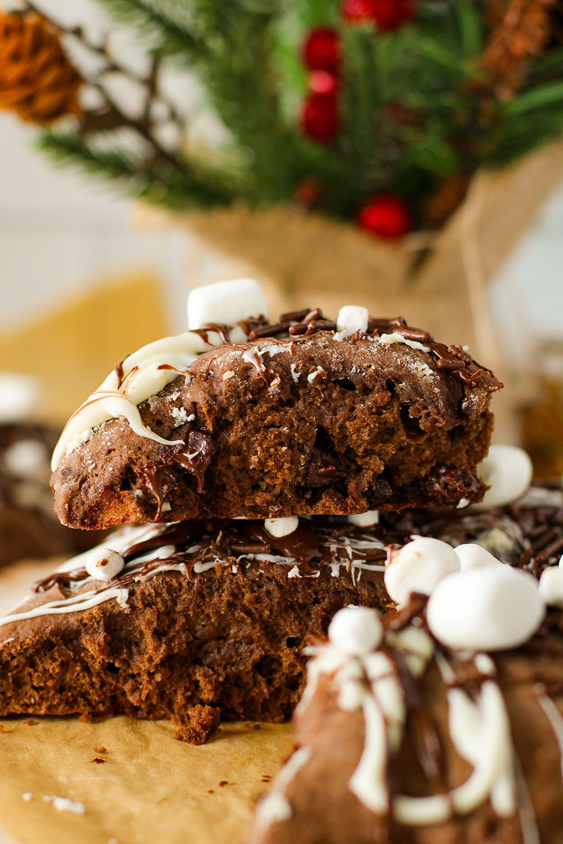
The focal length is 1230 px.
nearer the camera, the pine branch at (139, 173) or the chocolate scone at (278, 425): The chocolate scone.
